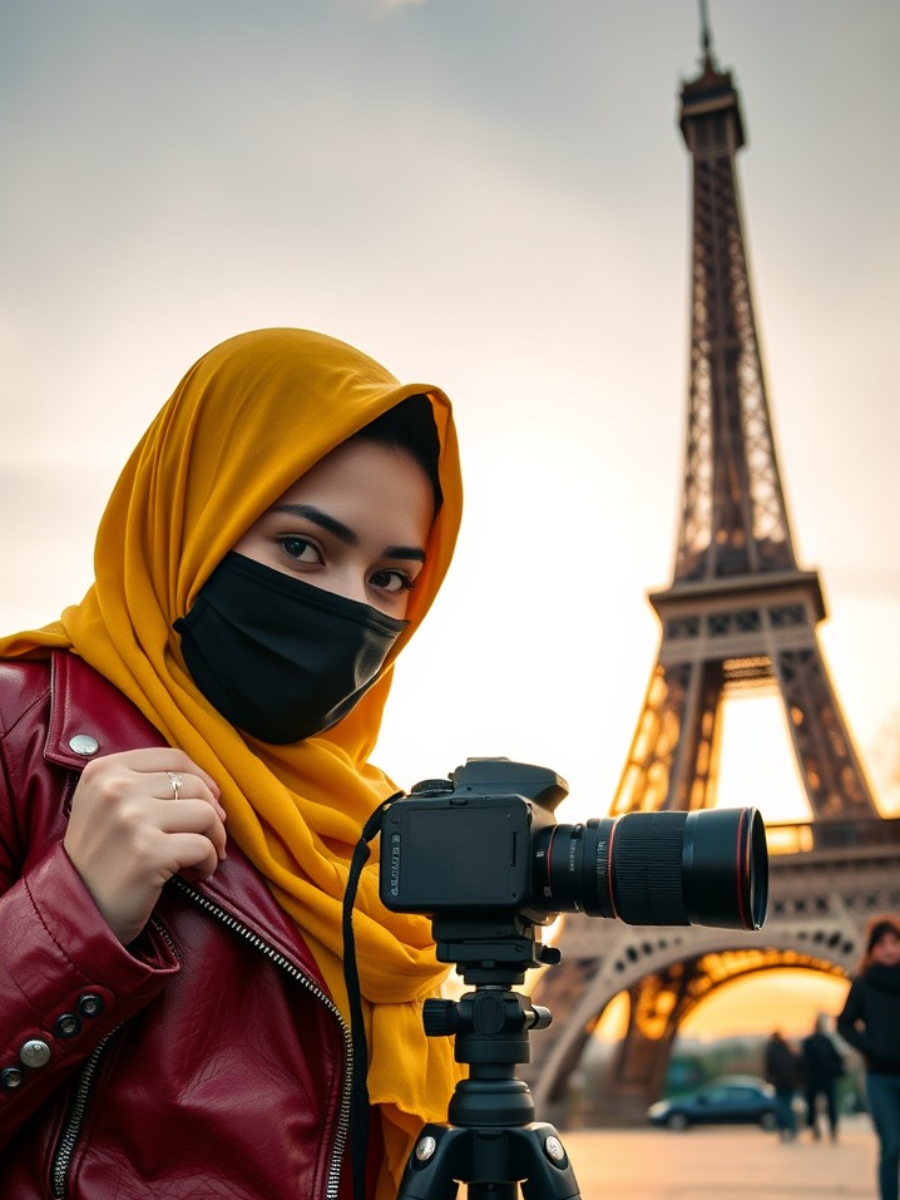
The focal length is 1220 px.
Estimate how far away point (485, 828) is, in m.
1.205
